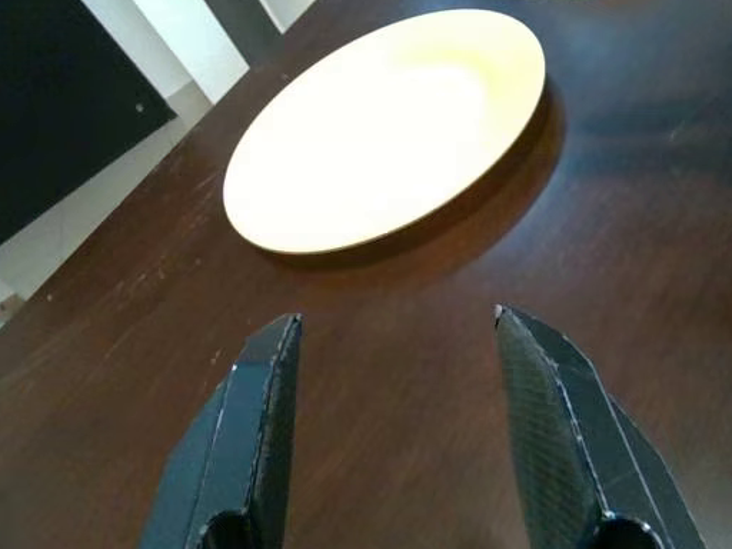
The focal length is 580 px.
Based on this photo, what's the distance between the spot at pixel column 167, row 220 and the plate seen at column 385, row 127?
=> 18.1 cm.
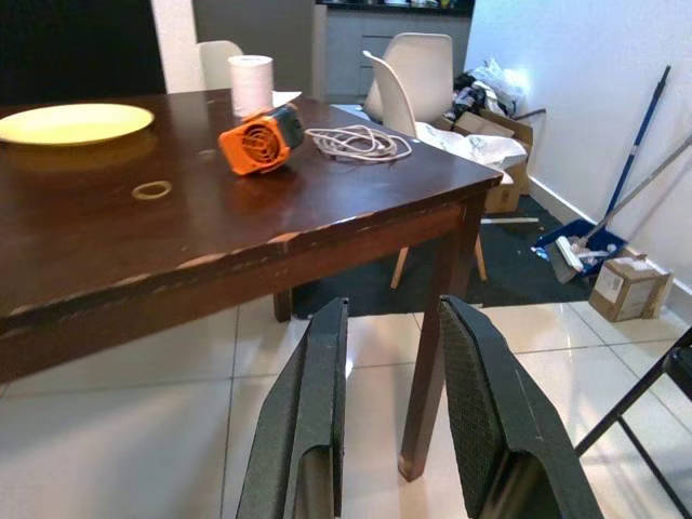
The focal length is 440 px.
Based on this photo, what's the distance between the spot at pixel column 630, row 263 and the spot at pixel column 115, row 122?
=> 150.6 cm.
